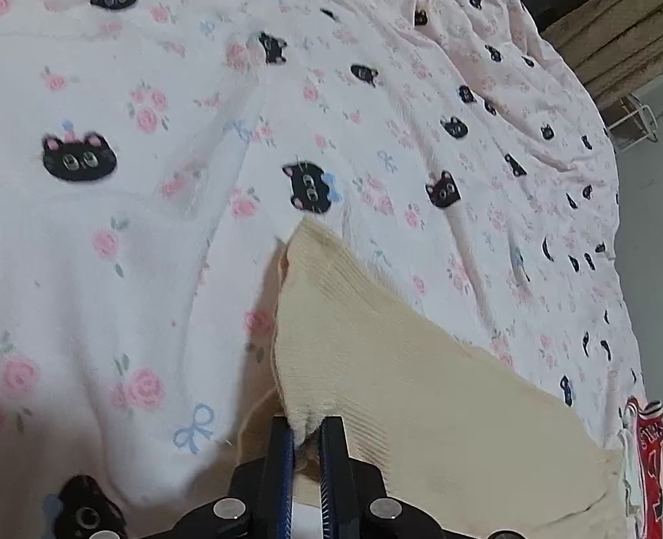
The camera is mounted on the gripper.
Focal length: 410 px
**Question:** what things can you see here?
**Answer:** i can see a patterned sheet, a cream piece of fabric, a black gripper, a bit of something red at the right edge and some brown folded material in the top corner.

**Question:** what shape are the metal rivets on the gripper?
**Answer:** they're round, like little discs.

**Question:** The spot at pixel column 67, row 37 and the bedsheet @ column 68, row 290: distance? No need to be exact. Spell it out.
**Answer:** one hundred forty-two millimetres

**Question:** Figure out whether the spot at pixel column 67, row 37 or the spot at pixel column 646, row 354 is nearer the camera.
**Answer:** the spot at pixel column 67, row 37

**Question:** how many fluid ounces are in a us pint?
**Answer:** 16 fluid ounces

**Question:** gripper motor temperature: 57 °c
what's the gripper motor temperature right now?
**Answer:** 57 °c

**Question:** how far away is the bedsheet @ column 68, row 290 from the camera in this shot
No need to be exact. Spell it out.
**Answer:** one hundred millimetres

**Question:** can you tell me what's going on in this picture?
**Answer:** a black gripper is pinching the edge of a cream ribbed cloth lying on a white sheet printed with black cats and pink roses.

